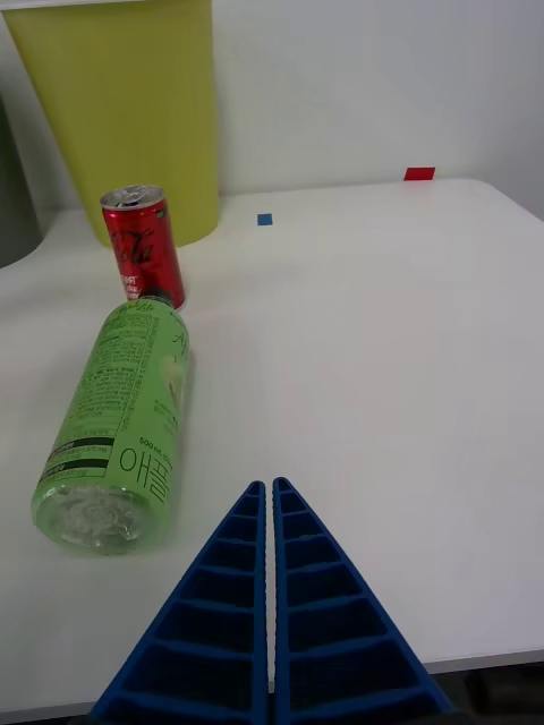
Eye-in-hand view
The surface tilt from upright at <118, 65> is 11 deg.
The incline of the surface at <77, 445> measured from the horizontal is 11 deg.
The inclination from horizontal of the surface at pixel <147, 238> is 90 deg.
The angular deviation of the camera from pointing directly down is 50 deg.
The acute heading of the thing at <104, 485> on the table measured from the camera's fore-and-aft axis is 1 deg.
